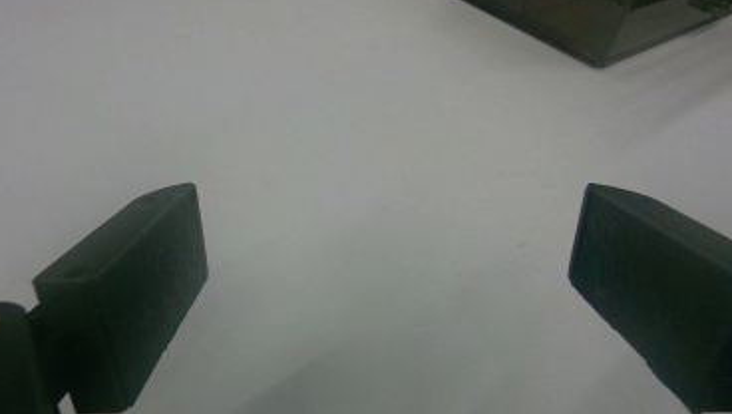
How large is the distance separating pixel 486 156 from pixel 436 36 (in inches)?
4.62

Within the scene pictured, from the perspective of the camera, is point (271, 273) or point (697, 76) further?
point (697, 76)

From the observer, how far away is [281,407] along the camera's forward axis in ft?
0.368

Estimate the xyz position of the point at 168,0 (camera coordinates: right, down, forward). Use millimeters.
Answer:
(-134, -139, 290)

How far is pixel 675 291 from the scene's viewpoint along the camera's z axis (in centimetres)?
7.1

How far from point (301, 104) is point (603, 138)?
0.479ft

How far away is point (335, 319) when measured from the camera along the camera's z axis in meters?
0.131

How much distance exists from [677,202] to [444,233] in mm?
103

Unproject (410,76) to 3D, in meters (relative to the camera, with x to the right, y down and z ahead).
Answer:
(0.024, -0.071, 0.237)

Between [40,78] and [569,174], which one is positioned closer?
[569,174]

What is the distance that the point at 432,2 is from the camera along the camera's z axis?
1.026ft

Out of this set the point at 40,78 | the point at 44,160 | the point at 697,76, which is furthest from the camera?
the point at 697,76

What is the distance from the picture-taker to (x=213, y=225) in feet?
0.506

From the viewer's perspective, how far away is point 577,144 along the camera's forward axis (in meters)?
0.203

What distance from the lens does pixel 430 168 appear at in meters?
0.184

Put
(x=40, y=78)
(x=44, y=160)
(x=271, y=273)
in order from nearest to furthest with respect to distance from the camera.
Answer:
(x=271, y=273), (x=44, y=160), (x=40, y=78)

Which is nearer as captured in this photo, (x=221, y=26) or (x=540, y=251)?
(x=540, y=251)

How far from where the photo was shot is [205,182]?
0.169m

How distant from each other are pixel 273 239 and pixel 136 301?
0.082 meters

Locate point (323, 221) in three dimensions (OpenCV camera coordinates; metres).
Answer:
(-0.016, 0.006, 0.159)

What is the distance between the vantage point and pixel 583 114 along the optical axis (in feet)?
0.725

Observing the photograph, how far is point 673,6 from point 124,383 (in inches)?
12.70
